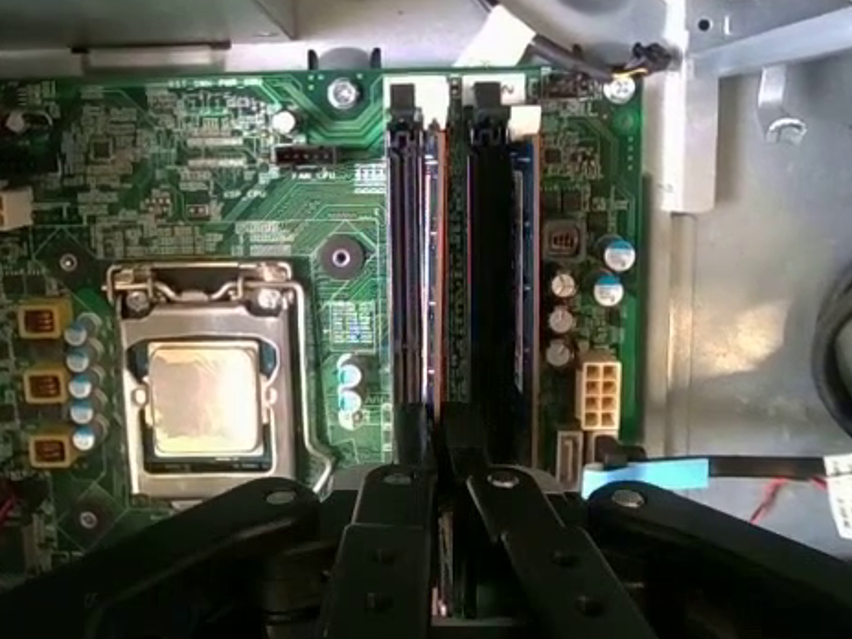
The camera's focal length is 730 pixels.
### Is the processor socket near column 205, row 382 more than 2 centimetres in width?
yes

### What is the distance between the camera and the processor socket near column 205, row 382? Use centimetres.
19.7 centimetres or so.

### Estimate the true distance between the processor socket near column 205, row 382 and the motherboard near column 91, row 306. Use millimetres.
Straight line: 38 millimetres.

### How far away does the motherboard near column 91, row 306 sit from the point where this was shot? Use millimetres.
The camera is 198 millimetres from the motherboard near column 91, row 306.

